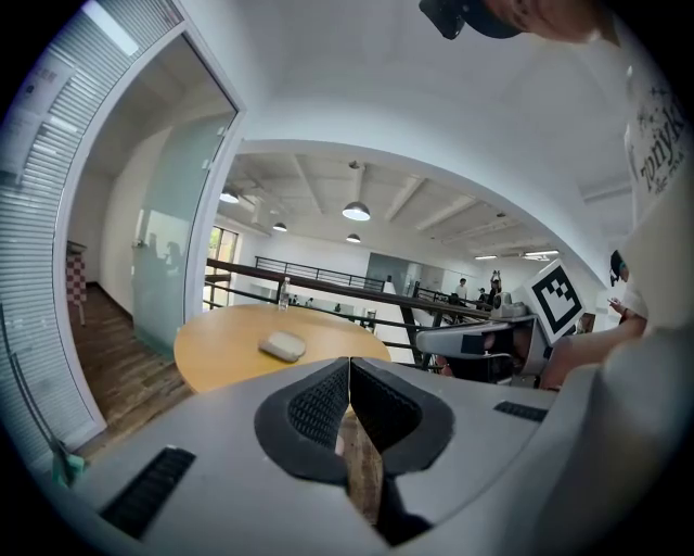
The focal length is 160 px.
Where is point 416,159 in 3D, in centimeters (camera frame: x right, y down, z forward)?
(58.7, -101.1, 117.1)

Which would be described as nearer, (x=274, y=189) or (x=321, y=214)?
(x=274, y=189)

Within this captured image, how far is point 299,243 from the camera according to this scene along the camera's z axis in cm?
649.9

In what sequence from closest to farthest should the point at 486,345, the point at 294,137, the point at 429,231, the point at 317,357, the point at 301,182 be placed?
the point at 486,345 → the point at 317,357 → the point at 294,137 → the point at 301,182 → the point at 429,231

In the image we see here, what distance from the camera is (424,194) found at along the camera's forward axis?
164.79 inches

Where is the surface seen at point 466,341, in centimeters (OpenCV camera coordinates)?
(12.0, 6.5, 13.9)

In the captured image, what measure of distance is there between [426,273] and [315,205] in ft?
17.07

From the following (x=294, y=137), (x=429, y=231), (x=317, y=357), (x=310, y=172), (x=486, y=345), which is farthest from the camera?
(x=429, y=231)

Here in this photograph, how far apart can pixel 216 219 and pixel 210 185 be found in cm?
445.5

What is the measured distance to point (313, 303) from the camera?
6.06 meters

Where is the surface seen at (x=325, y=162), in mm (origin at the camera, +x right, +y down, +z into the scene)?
(-534, -2723, 3420)

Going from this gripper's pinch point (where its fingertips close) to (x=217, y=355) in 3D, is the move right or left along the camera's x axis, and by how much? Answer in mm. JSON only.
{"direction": "left", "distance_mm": 449}

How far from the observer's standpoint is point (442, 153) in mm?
1168

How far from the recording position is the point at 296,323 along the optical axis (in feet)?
2.98

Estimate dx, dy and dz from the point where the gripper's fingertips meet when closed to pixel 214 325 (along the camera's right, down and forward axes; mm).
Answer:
(-629, 170, 511)

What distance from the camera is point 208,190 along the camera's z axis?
97.4 centimetres

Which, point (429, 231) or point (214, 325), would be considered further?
point (429, 231)

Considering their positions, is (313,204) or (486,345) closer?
(486,345)

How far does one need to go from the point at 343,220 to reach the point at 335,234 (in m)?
0.61

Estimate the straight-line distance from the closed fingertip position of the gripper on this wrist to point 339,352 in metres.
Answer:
0.64

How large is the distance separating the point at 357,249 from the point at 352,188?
252.9cm

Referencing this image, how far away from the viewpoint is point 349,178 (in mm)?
4028

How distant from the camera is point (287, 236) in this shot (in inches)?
255.33

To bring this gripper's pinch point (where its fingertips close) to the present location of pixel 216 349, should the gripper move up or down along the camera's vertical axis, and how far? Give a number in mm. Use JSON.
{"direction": "down", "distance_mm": 205}

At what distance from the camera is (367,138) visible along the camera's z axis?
115.0 cm

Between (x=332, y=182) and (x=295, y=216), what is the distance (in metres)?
2.65

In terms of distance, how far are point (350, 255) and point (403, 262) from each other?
2190 millimetres
